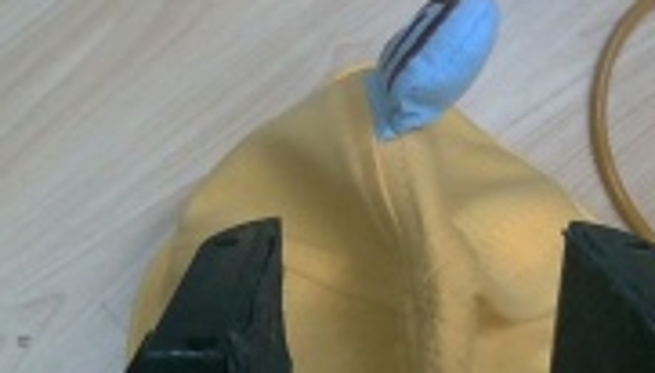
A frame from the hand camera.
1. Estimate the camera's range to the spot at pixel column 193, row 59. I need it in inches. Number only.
13.0
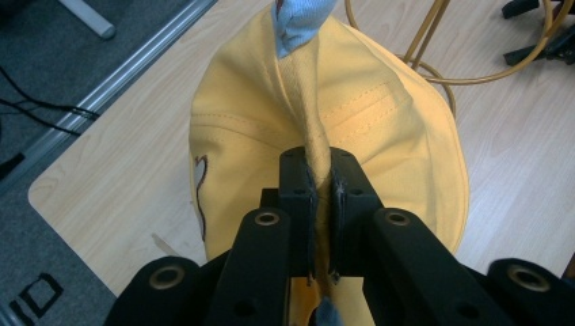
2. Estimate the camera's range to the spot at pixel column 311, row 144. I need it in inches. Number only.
3.8
